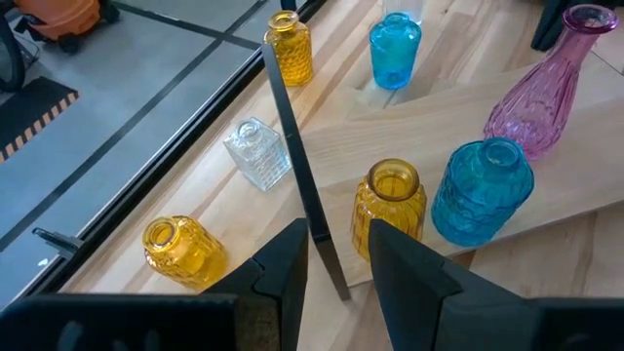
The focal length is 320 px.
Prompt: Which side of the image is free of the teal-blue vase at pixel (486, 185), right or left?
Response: left

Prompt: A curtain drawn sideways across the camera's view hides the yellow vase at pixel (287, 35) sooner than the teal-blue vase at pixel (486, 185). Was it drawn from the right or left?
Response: left

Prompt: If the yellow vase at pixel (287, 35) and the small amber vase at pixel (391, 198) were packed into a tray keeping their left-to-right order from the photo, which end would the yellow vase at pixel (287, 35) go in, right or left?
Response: left

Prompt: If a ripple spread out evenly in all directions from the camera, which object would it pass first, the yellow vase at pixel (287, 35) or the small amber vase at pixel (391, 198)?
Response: the small amber vase

